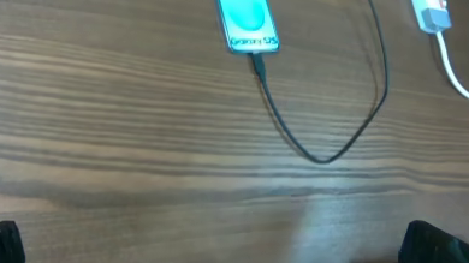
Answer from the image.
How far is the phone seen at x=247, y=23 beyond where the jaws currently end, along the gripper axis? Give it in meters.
0.388

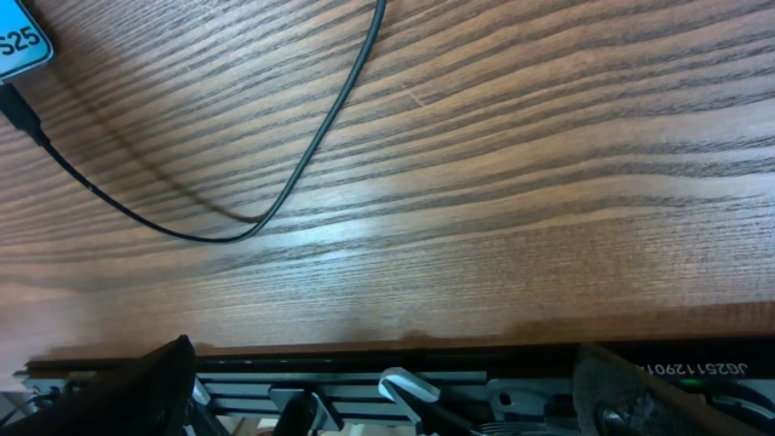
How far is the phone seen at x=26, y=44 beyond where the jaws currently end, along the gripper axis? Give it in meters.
0.152

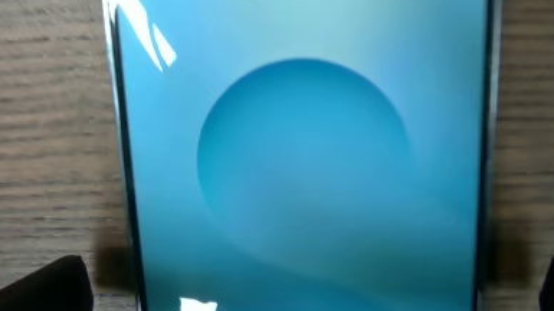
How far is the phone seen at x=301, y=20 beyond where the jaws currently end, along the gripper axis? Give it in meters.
0.015

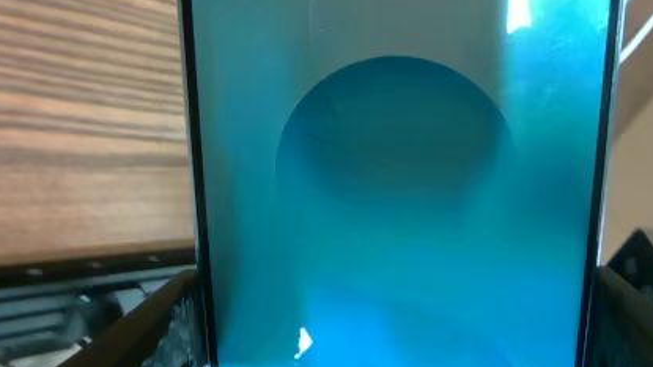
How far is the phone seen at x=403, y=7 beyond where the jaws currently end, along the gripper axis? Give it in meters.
0.009

